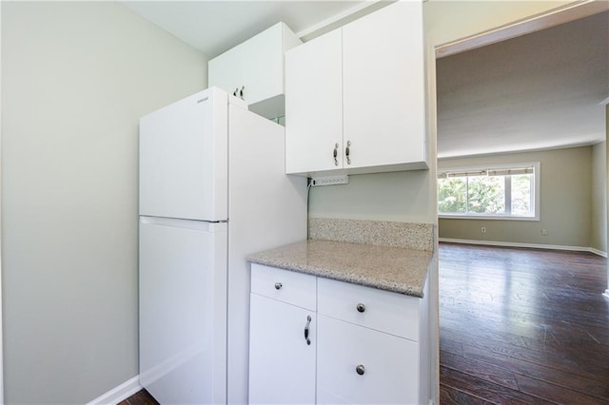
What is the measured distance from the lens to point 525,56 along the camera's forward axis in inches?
79.5

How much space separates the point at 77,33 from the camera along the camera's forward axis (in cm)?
124

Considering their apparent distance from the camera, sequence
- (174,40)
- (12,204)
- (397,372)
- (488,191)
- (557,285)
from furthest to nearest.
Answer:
(488,191)
(557,285)
(174,40)
(12,204)
(397,372)

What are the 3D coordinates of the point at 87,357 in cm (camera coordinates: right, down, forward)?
(-117, 83, 127)

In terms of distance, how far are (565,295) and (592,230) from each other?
3.91 metres

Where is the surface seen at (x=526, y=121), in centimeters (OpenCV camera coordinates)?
(346, -127, 369)

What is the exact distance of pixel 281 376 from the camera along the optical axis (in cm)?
108

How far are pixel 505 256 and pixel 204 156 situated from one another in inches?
247

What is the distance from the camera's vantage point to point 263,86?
1.49 m

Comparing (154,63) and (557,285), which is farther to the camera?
(557,285)

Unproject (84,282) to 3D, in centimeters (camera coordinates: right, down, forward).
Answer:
(-117, 43, 126)

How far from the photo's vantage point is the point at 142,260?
1.42 meters

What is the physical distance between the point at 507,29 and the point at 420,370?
1.56m

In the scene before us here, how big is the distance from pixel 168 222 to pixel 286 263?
70 cm

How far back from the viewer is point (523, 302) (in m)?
2.71

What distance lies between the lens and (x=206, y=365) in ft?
3.44

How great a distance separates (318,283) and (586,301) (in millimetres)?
3658

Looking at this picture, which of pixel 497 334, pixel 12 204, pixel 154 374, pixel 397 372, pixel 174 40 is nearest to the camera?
pixel 397 372

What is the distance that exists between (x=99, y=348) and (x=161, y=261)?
2.03ft

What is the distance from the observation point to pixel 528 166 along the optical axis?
5719mm

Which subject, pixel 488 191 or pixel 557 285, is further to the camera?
pixel 488 191

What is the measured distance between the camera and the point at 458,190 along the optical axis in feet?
21.8

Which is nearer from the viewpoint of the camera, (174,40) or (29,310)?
(29,310)
